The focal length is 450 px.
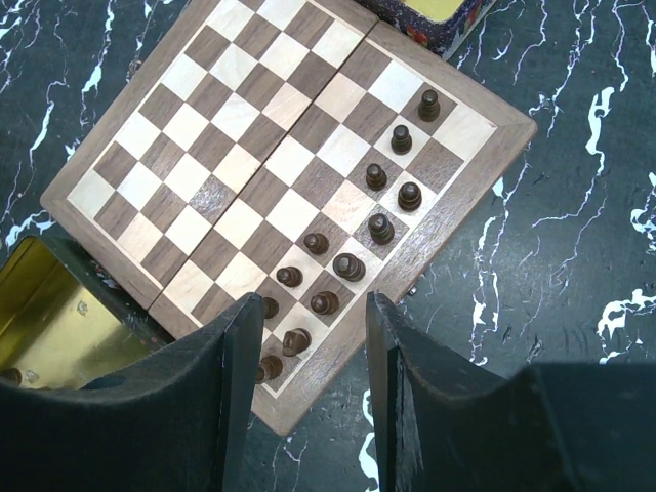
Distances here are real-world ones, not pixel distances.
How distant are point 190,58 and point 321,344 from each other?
0.832ft

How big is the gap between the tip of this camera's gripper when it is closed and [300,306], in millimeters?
177

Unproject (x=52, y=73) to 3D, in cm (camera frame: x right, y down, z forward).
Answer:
(-26.0, -16.3, 42.1)

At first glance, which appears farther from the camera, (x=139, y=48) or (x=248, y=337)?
(x=139, y=48)

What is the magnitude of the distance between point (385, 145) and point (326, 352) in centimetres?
15.6

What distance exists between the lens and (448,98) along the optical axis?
1.050ft

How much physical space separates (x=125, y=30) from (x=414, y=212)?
318 millimetres

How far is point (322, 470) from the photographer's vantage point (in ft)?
1.090

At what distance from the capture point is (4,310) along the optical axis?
377 mm

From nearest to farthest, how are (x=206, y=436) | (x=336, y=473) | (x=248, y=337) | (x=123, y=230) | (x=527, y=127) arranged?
(x=206, y=436), (x=248, y=337), (x=527, y=127), (x=336, y=473), (x=123, y=230)

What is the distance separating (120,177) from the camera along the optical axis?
0.366 meters

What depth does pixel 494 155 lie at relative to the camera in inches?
12.21

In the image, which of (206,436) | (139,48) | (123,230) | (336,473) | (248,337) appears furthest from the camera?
(139,48)

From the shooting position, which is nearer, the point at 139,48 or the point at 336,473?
the point at 336,473

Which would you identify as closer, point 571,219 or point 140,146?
point 571,219

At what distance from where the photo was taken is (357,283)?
1.044 ft

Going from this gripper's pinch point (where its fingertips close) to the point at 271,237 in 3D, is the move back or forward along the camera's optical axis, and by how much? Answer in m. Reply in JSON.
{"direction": "forward", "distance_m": 0.185}

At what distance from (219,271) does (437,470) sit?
295 mm

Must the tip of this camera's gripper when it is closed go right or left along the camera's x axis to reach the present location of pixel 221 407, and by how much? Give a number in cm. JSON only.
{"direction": "left", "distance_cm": 1.7}

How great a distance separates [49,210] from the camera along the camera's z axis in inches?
14.77

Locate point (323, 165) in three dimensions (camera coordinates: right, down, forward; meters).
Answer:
(-0.003, -0.060, 0.333)

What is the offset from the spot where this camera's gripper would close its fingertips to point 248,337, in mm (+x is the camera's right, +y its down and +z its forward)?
(-17, 7, -25)

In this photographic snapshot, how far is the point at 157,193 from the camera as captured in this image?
0.357 meters

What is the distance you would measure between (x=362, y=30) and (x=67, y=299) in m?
0.333

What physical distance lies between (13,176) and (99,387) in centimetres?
43.9

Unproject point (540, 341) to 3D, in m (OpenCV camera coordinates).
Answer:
(0.152, 0.068, 0.313)

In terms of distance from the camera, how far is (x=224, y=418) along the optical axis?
0.320ft
